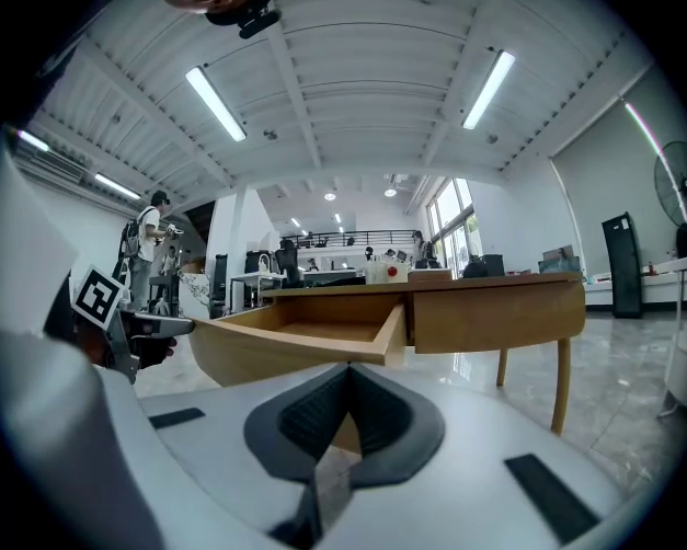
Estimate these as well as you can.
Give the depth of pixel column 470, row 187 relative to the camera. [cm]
Around 366.6 cm.
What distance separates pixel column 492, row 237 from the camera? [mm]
The camera is 3128 mm from pixel column 492, row 237.
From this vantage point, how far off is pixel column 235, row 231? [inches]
104.7 in from the camera.
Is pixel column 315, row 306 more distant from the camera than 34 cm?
yep
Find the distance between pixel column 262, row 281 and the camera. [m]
Maybe 2.175 m.
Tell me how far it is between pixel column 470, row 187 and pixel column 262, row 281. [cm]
About 554.9 cm.
